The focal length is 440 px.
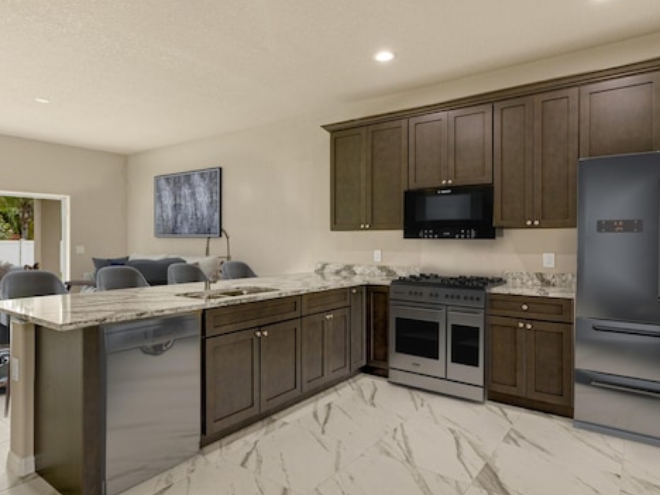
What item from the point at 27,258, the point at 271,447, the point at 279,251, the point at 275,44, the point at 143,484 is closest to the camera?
the point at 143,484

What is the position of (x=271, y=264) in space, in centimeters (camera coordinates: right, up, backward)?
(-75, -21, -549)

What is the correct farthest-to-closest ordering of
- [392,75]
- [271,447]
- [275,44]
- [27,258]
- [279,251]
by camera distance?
[27,258] → [279,251] → [392,75] → [275,44] → [271,447]

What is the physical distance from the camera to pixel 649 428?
9.31ft

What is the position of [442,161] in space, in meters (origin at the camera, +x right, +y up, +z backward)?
(0.98, 0.76, -3.94)

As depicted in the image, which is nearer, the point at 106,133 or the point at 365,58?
the point at 365,58

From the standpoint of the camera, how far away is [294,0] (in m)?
2.70

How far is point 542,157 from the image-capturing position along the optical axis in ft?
11.5

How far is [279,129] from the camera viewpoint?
5367 mm

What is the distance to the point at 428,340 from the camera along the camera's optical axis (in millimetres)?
3685

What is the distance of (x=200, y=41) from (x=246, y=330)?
7.12 ft

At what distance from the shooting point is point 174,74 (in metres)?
3.87

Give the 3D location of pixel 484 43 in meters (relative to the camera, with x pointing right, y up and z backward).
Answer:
(1.15, 1.54, -3.36)

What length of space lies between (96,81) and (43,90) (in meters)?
0.70

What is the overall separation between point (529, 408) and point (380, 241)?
2009 mm

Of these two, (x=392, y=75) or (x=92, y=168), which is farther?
(x=92, y=168)

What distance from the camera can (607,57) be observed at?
348 cm

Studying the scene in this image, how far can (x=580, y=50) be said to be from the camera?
3556mm

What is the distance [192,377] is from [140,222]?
18.1 ft

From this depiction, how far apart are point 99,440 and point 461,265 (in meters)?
3.18

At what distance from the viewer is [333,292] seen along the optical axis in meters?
3.63

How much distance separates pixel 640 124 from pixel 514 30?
3.60 feet

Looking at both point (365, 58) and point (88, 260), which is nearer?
point (365, 58)
